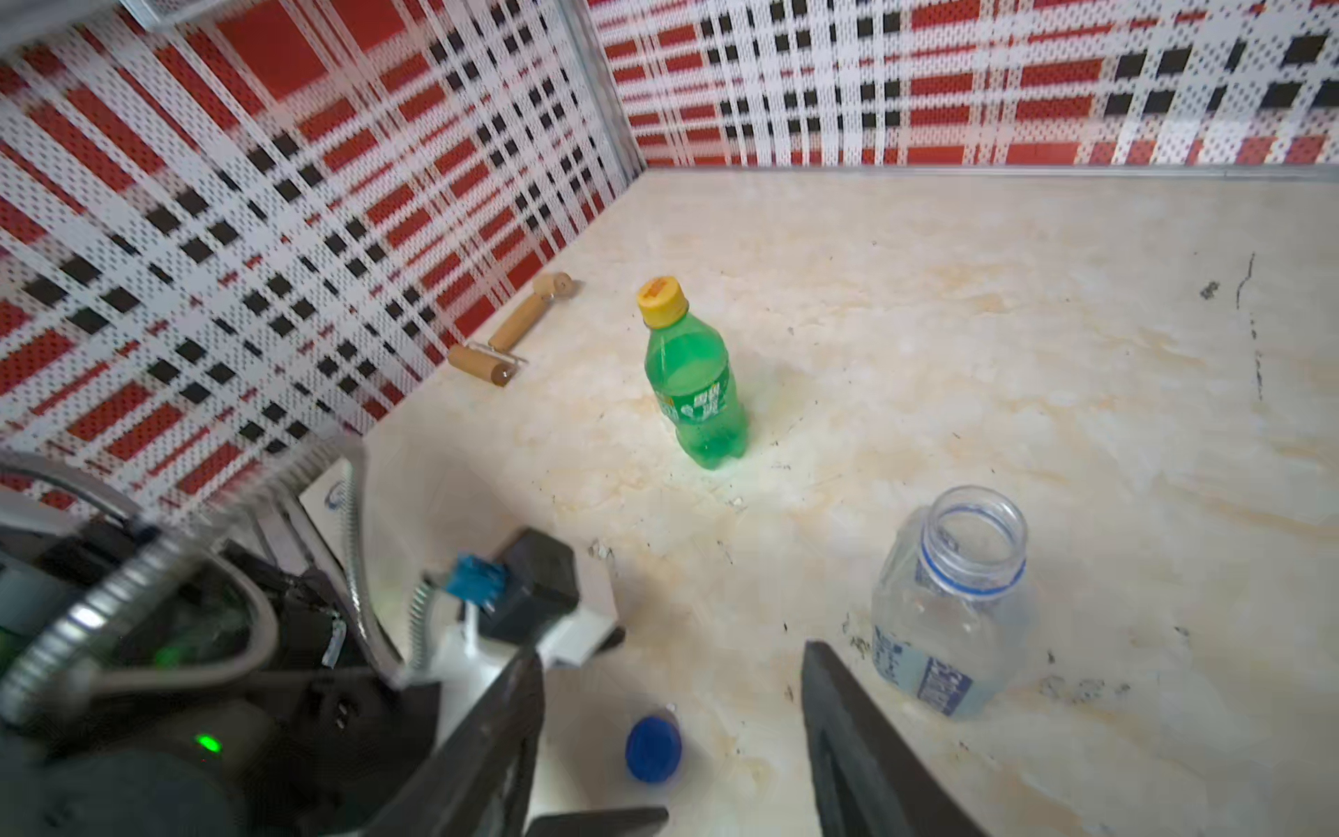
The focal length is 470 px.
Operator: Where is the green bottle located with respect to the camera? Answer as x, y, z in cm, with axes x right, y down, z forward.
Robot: (1.6, -1.3, 32.9)
